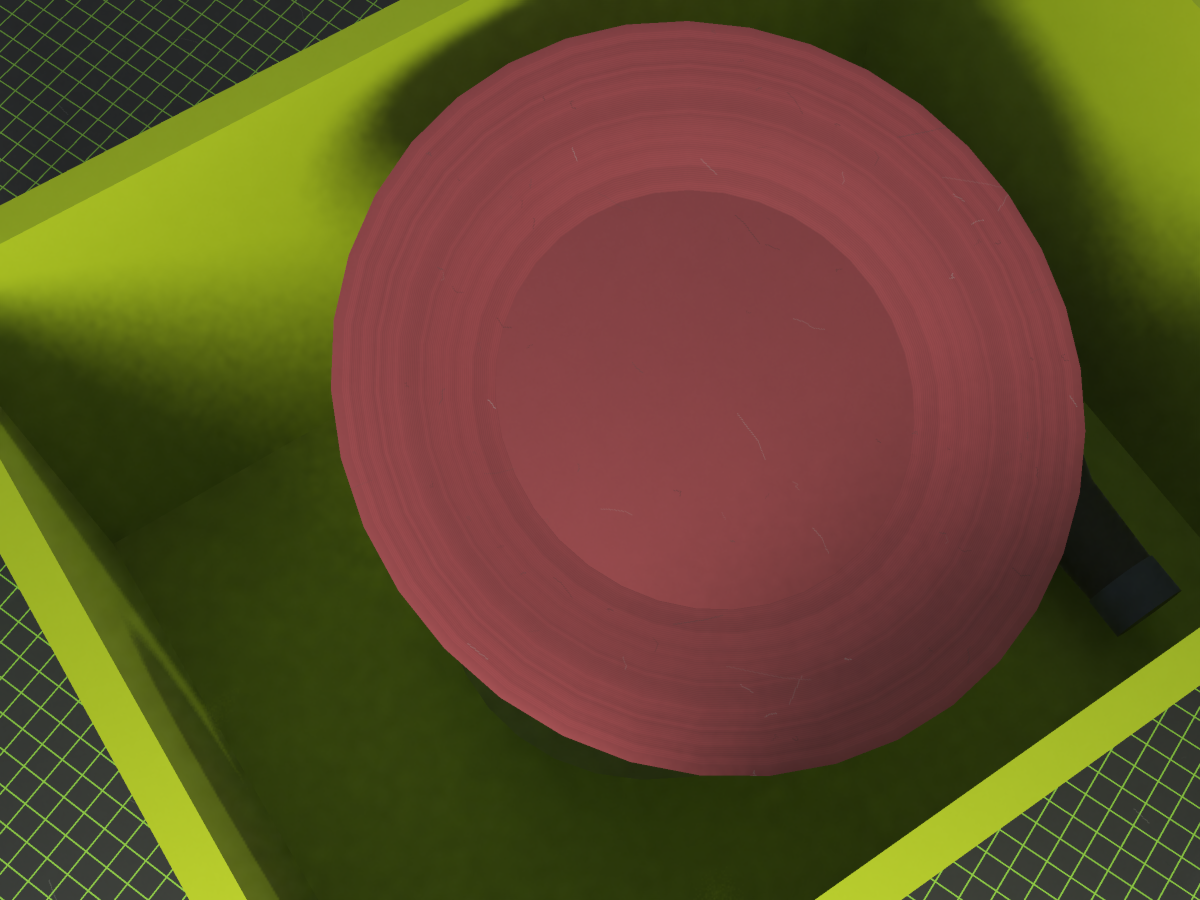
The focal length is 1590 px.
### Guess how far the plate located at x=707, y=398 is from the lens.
Approximately 49.1 centimetres.

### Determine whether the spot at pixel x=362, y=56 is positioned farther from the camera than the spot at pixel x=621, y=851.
no

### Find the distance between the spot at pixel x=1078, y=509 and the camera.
It's roughly 61.3 centimetres from the lens.

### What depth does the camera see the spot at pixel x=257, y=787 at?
61.3 centimetres, roughly.

